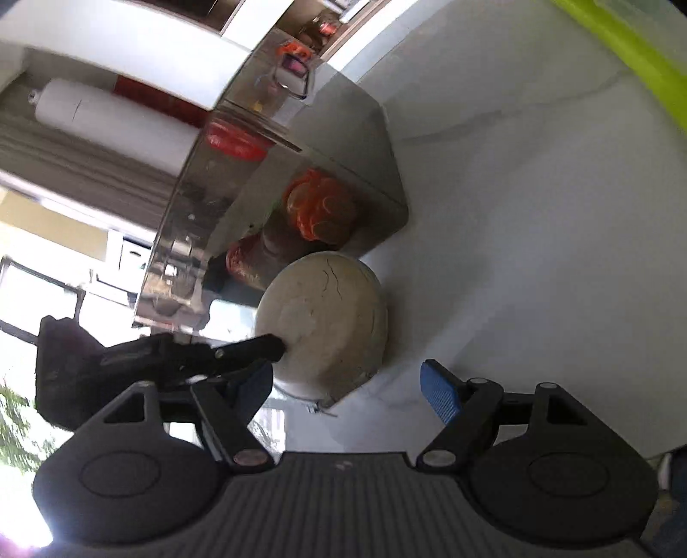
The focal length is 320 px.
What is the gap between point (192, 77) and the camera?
1.446 meters

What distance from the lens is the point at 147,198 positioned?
1.734 metres

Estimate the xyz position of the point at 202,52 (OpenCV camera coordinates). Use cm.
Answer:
(-86.6, -146.1, 129.9)

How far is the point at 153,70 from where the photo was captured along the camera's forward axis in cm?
132.6

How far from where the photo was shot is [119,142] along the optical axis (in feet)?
5.152

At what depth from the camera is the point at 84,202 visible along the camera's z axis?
1423 mm

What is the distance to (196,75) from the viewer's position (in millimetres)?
1437

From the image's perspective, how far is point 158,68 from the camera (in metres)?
1.323

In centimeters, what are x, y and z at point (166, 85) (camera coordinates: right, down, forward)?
(-117.3, -138.4, 145.4)

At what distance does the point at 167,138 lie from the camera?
172.3cm

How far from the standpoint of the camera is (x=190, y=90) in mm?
1530
